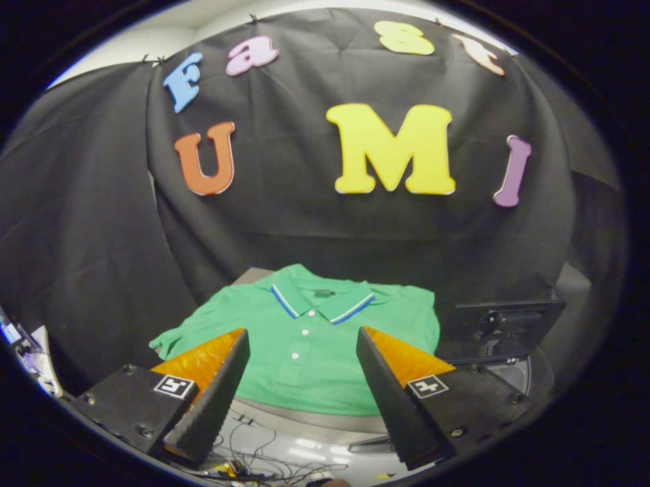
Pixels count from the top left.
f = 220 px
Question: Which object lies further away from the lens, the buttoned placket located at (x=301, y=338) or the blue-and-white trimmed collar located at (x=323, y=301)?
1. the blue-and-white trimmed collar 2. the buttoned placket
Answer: 1

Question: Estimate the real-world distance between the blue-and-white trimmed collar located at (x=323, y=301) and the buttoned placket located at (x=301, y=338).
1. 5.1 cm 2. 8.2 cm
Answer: 2

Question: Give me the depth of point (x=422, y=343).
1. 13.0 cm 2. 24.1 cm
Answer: 2

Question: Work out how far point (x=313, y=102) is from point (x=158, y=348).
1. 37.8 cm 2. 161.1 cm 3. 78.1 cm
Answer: 3

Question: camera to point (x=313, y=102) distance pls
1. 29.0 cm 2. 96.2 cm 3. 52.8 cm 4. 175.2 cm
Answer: 3

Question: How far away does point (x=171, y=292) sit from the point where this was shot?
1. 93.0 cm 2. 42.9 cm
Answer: 1

